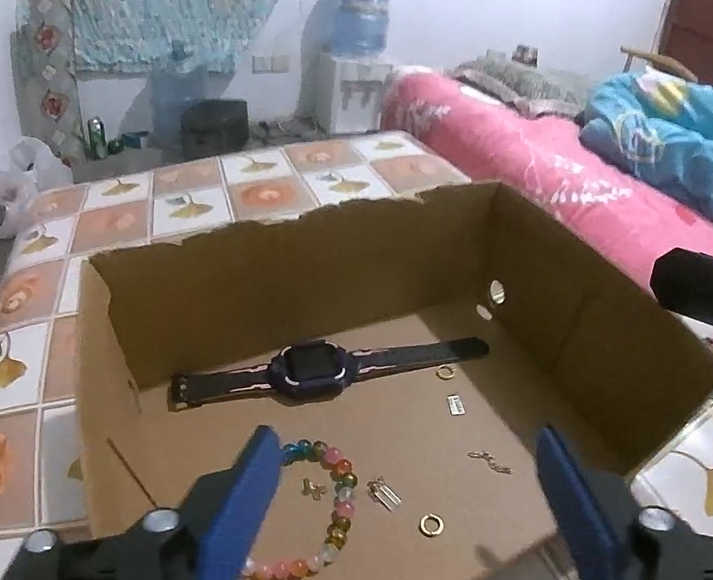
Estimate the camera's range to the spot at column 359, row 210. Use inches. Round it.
That's 11in.
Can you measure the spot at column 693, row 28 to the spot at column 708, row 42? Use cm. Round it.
roughly 15cm
